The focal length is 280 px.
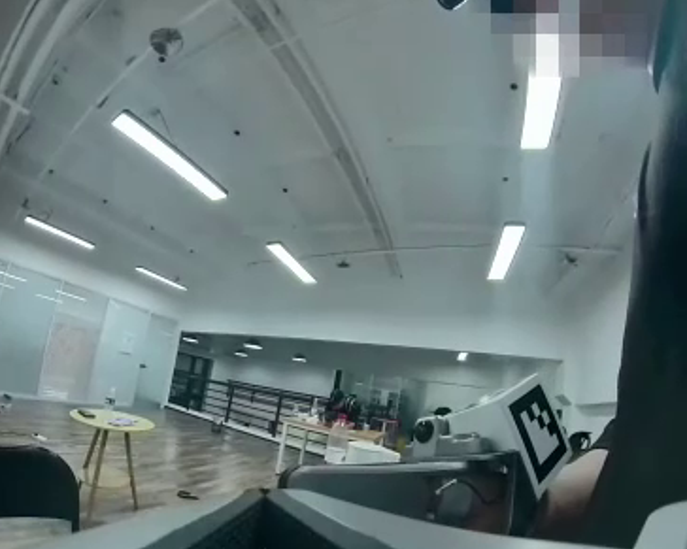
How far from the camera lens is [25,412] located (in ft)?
6.493

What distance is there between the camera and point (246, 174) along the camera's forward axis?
3385 mm

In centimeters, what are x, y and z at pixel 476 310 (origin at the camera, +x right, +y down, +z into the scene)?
(209.6, 48.6, 451.3)

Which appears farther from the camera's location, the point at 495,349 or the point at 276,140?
the point at 495,349

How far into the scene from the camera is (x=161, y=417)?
13.629ft

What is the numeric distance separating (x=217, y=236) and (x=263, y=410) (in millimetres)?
3319

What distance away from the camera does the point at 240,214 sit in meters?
4.079

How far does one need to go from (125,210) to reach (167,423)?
3.822 m

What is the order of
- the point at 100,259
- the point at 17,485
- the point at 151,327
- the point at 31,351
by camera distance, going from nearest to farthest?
the point at 17,485 → the point at 31,351 → the point at 100,259 → the point at 151,327

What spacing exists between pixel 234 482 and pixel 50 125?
4.687 m

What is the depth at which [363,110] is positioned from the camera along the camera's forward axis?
8.104ft

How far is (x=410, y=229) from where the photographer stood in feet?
12.885

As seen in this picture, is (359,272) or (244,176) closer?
(244,176)

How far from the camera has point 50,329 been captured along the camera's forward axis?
3.166 metres

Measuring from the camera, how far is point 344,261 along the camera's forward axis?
491.1cm

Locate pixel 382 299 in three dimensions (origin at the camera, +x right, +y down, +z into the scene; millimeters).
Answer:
(655, 400, 4943)

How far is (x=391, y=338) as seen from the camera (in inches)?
183.50

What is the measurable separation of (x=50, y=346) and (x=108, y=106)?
157.55 inches

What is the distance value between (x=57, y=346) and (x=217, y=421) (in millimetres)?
3322

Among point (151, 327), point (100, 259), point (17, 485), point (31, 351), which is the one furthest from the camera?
point (151, 327)

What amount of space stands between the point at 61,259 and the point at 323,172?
464.9cm

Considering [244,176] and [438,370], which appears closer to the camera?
[244,176]

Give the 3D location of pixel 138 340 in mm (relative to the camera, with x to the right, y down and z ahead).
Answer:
(-4198, 1203, 4798)
